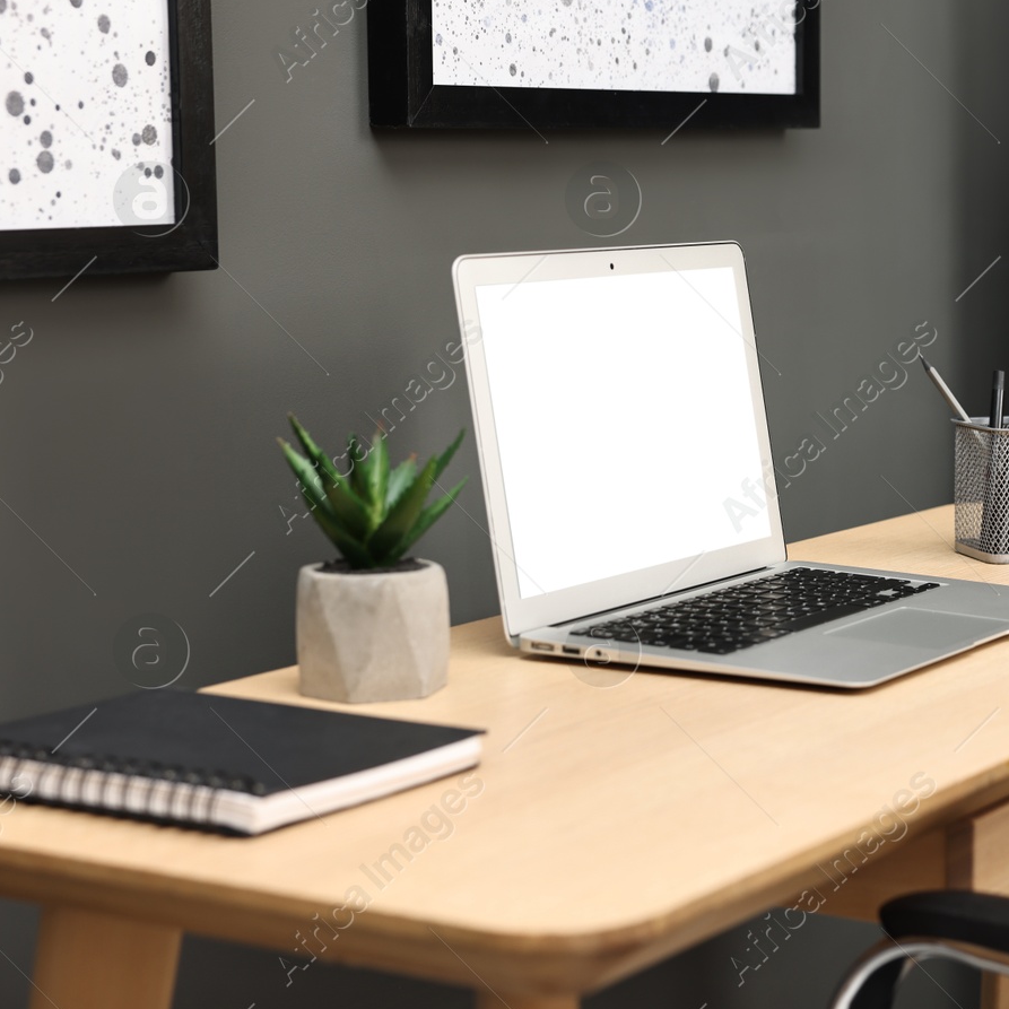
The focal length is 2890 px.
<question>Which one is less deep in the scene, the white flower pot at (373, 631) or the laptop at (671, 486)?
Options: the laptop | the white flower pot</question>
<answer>the white flower pot</answer>
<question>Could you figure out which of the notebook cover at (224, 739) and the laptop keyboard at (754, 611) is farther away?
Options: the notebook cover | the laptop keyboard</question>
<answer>the laptop keyboard</answer>
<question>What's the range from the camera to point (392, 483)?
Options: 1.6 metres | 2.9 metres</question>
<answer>1.6 metres</answer>
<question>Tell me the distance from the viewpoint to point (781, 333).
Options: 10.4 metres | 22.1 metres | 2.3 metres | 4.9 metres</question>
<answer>2.3 metres</answer>
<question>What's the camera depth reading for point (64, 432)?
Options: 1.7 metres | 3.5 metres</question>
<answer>1.7 metres</answer>
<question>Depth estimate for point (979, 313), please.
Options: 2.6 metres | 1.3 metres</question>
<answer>2.6 metres</answer>
